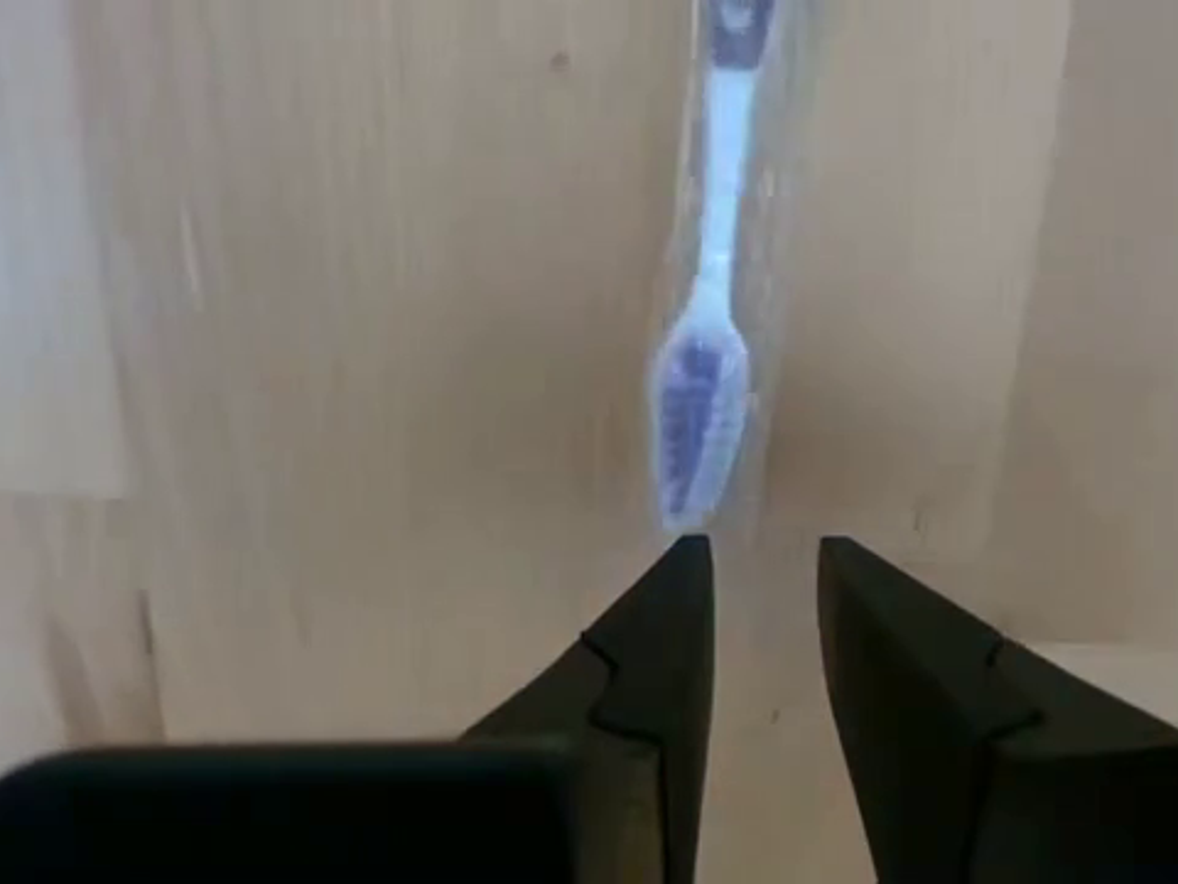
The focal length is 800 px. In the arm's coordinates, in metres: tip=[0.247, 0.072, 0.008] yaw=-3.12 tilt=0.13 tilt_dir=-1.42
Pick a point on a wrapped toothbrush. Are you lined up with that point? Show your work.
Wrapped toothbrush: pixel (708, 369)
Where the gripper would land: (767, 529)
Offset right in the image ≈ -0.009 m
Offset up in the image ≈ 0.025 m
Image right, in the arm's axes = (cos(yaw), sin(yaw)) = (cos(-3.12), sin(-3.12)) = (-1.000, -0.022)
Image up, in the arm's axes = (-sin(yaw), cos(yaw)) = (0.022, -1.000)
Move = offset right * image right + offset up * image up = -0.009 * (-1.000, -0.022) + 0.025 * (0.022, -1.000) = (0.010, -0.025) m
Target = tip + move = (0.247, 0.072) + (0.010, -0.025) = (0.257, 0.047) m
Distance to move = sqrt(0.010^2 + (-0.025)^2) = 0.027 m
Lined up (within 0.02 m)? 0.027 >= 0.02, so no
